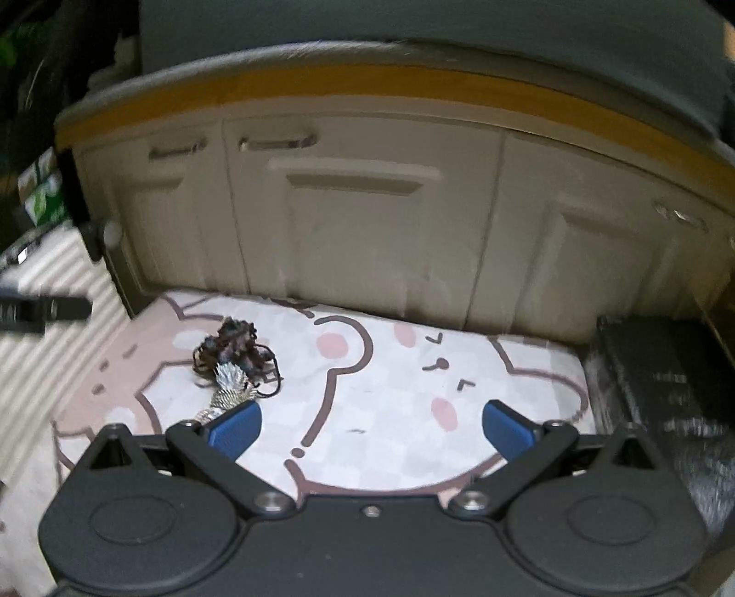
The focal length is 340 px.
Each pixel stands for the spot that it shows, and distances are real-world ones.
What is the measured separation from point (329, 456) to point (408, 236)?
0.28m

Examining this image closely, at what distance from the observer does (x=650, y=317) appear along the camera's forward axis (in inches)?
16.04

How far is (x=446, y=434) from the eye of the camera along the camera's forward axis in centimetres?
35.3

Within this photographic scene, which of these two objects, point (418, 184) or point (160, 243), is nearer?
point (418, 184)

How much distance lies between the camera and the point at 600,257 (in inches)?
13.89

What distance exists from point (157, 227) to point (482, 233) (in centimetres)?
49.9

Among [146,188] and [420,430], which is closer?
[420,430]

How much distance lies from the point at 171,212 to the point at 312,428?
0.40 meters

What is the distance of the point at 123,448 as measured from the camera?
6.6 centimetres

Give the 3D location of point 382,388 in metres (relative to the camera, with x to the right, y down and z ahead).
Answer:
(0.014, 0.081, 0.392)

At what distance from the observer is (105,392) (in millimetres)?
338

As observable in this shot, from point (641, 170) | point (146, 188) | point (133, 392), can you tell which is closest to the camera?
point (641, 170)

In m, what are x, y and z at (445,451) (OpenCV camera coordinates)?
(0.079, 0.139, 0.336)

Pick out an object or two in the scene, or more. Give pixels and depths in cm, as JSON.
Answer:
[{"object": "mat", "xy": [391, 391], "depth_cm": 39.0}, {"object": "dark box", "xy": [662, 381], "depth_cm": 32.4}]

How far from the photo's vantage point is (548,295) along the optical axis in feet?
1.34

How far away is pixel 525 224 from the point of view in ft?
1.21

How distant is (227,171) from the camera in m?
0.41

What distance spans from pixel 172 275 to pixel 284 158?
0.32 meters
